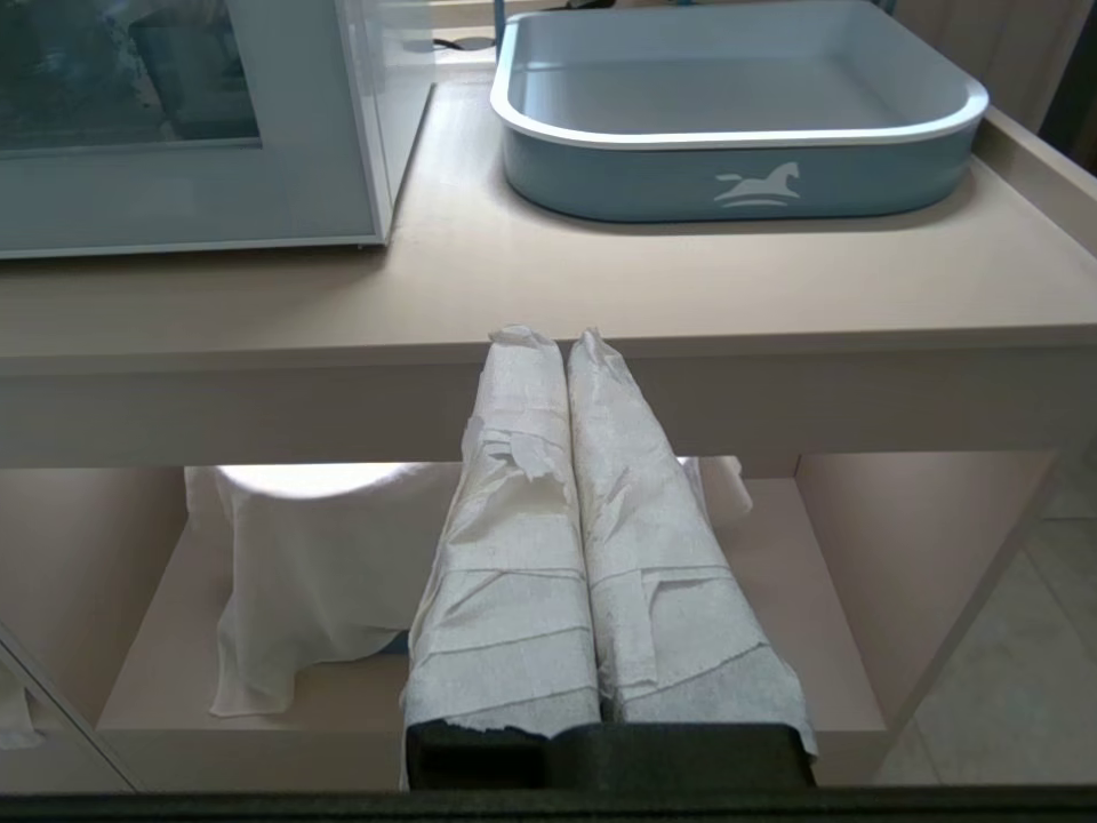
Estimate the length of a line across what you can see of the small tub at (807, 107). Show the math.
Physical span ≈ 32.6 cm
Opposite edges: (501, 118), (988, 102)
Span in the image = sqrt((988 - 501)^2 + (118 - 102)^2) = 487 px
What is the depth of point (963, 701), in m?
1.17
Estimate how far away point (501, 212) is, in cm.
52.9
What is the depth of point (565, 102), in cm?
68.3
